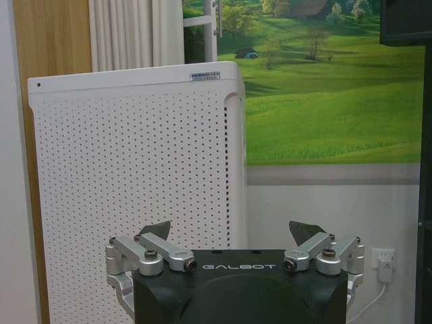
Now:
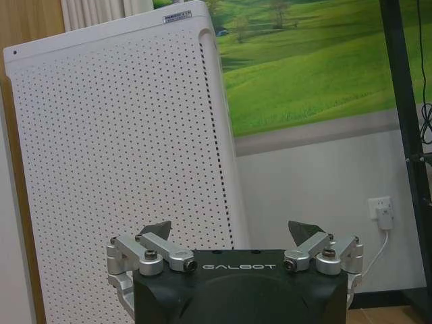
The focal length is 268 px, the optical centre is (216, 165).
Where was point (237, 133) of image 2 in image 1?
[251, 162]
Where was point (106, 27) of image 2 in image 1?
[131, 74]
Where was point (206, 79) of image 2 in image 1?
[226, 145]
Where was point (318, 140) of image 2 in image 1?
[332, 182]
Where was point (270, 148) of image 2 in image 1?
[282, 183]
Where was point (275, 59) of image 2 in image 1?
[302, 92]
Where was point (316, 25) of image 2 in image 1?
[351, 62]
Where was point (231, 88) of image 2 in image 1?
[252, 115]
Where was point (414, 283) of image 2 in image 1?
out of view
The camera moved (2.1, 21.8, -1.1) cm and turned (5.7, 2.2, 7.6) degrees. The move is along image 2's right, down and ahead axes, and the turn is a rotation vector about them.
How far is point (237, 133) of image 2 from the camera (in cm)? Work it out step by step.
Match in image 1: (251, 162)
Lens distortion: small
Without the rotation = (251, 162) rotated by (-5.7, -2.2, -7.6) degrees = (242, 185)
Parallax in y = 185 − 133 = 52 px
Pixels from centre = 185 − 165 = 20 px
Depth = (focal length × move down − pixels from centre × move ahead) ÷ parallax = (268 × 21.8 − 20 × (-1.1)) ÷ 52 = (5842.4 − (-22)) ÷ 52 = 5864.4 ÷ 52 = 112.8 cm
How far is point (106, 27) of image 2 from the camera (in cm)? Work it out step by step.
Match in image 1: (131, 74)
Lens distortion: small
Without the rotation = (131, 74) rotated by (-5.7, -2.2, -7.6) degrees = (112, 114)
Parallax in y = 114 − 27 = 87 px
Pixels from centre = 114 − 165 = -51 px
Depth = (focal length × move down − pixels from centre × move ahead) ÷ parallax = (268 × 21.8 − (-51) × (-1.1)) ÷ 87 = (5842.4 − 56.1) ÷ 87 = 5786.3 ÷ 87 = 66.5 cm
